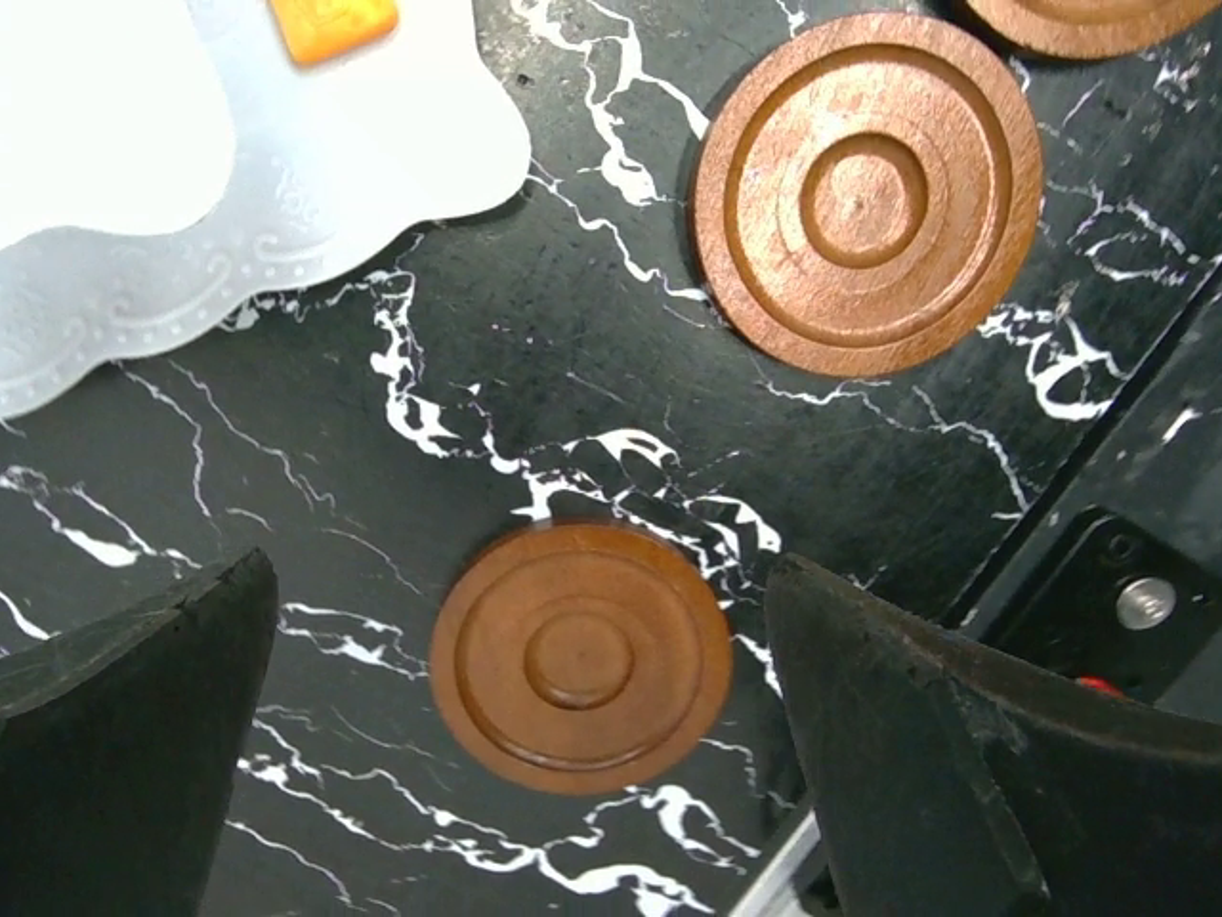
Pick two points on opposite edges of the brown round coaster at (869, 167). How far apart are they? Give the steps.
Physical span: about 10.9 cm
Edge pixels: (694, 194), (1039, 194)
Apparent span = 1039 - 694 = 345 px
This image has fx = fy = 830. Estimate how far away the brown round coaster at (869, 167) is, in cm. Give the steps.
Depth = focal length * physical span / apparent span = 830 * 10.9 / 345 = 26.2 cm
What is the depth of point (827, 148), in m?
0.26
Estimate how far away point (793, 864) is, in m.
0.34
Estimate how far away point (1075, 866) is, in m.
0.07
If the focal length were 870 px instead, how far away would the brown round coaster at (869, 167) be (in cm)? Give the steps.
Depth = focal length * physical span / apparent span = 870 * 10.9 / 345 = 27.5 cm
